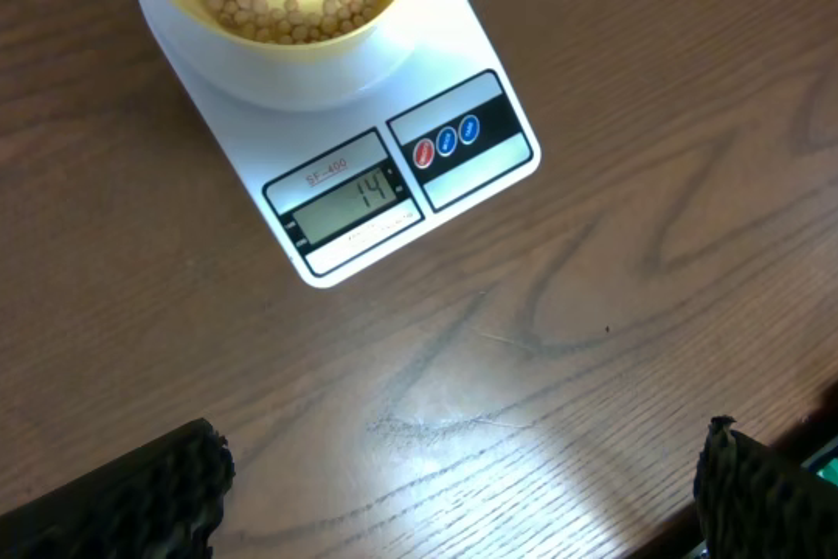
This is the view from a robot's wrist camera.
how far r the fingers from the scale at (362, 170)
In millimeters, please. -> approx. 203 mm
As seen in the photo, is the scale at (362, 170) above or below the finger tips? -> above
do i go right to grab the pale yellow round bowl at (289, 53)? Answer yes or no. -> no
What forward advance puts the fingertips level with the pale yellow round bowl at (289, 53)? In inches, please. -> approx. 6.1 in
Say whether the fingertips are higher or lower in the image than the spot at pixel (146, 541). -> higher
